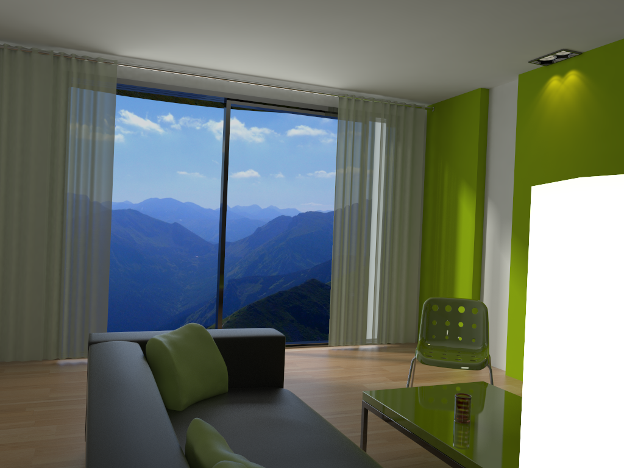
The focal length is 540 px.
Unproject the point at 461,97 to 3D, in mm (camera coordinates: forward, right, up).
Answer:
(5457, 1511, 1381)

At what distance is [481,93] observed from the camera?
5194 millimetres

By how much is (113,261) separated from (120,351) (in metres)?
8.73

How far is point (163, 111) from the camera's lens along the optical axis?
35.9 ft

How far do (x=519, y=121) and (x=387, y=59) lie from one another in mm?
1292

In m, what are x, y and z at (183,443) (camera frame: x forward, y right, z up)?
(2.04, -0.49, -0.79)

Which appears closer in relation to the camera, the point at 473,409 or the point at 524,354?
the point at 524,354

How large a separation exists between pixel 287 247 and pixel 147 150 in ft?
11.4

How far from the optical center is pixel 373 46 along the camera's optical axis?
4.17m

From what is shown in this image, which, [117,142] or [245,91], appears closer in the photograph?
[245,91]

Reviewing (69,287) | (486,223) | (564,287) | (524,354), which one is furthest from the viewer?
(486,223)

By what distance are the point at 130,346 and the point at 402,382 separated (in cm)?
250

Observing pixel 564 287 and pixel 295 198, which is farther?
pixel 295 198

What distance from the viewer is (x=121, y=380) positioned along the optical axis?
6.45 ft

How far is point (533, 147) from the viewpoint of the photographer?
179 inches

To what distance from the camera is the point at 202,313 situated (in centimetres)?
1130

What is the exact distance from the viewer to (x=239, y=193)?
1146 centimetres

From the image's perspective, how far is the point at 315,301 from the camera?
11574mm

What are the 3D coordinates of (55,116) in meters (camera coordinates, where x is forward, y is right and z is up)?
(4.52, -2.14, 0.98)

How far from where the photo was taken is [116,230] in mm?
10609

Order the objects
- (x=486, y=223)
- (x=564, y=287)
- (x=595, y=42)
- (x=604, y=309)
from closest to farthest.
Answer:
(x=604, y=309) < (x=564, y=287) < (x=595, y=42) < (x=486, y=223)

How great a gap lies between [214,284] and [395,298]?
6360mm

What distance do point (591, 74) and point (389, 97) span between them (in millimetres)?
2124
